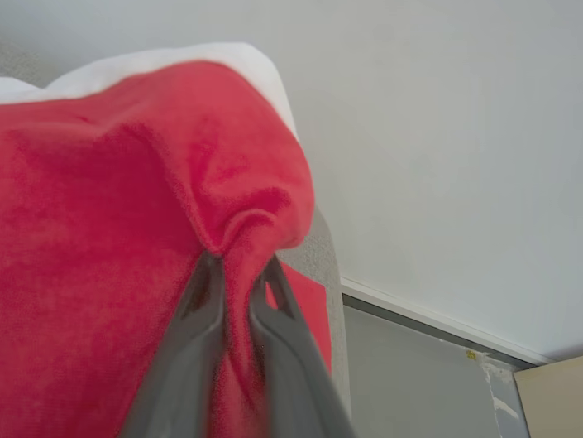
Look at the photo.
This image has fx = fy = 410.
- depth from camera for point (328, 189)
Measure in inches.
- I'd say 19.6 in.
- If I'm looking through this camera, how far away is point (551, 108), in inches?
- Close to 16.3 in.
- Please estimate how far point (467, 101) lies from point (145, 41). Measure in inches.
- 12.1 in or so.
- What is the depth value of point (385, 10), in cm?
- 35.3 cm, roughly.
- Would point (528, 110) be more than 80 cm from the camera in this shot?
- Nope.
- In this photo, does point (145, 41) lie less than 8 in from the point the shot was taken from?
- Nope.
